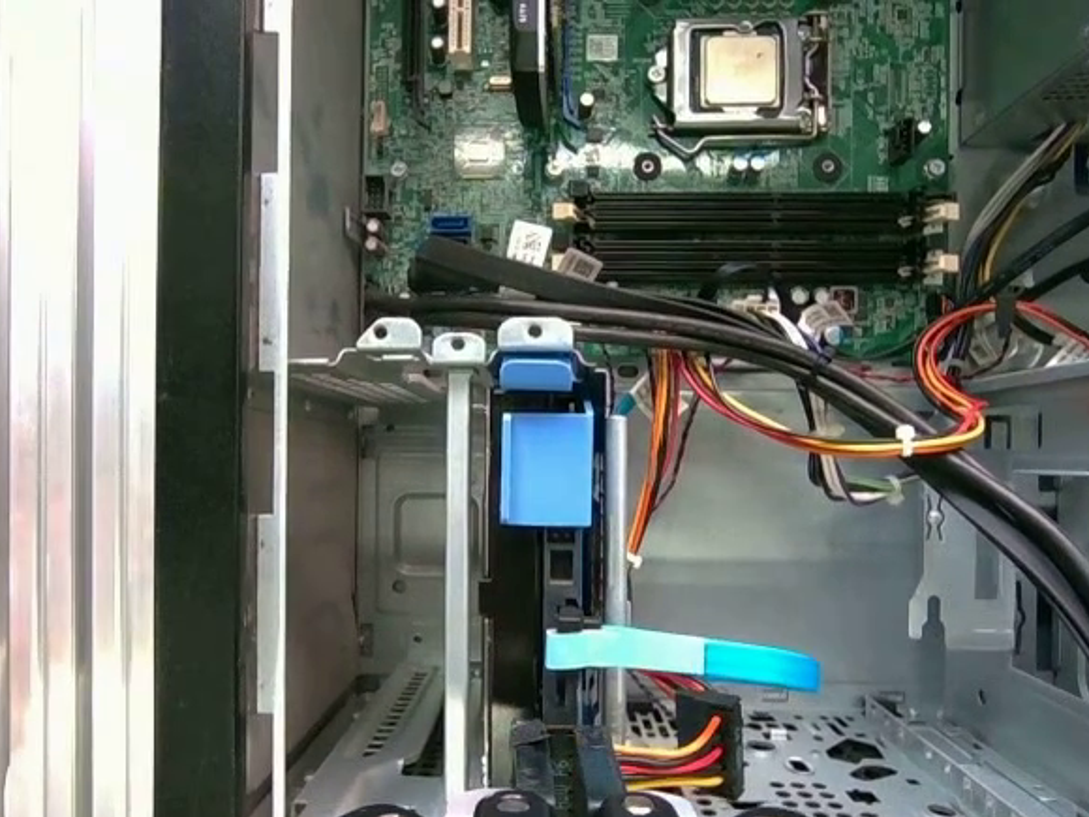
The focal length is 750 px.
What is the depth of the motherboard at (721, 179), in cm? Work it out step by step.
True span ≈ 24.6 cm
Edge pixels: (367, 179), (950, 179)
Span in pixels = 950 - 367 = 583 px
Distance from the camera = focal length * true span / span in pixels = 750 * 24.6 / 583 = 31.6 cm
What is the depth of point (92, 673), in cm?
34.1
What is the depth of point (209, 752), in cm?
16.0
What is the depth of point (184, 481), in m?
0.160
